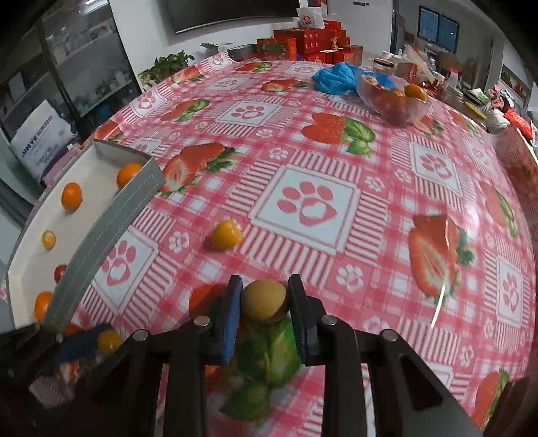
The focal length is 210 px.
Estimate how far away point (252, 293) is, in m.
0.11
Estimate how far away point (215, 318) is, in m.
0.08
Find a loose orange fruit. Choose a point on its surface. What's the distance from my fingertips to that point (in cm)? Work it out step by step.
Where the fingertips would meet: pixel (265, 286), depth: about 12.9 cm
Loose orange fruit: pixel (226, 234), depth: about 13.9 cm
Ahead = object depth - fingertip depth = 13.9 - 12.9 = 1.0 cm
Right of the fingertips: about -2.6 cm
Down from the fingertips: about -3.4 cm
Straight-line distance = sqrt(ahead^2 + right^2 + down^2) = sqrt(1.0^2 + (-2.6)^2 + (-3.4)^2) = 4.4 cm
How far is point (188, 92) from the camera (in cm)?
34.8
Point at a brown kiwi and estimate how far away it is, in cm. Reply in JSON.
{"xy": [265, 300], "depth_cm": 10.3}
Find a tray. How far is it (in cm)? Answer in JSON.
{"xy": [101, 232], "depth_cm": 14.3}
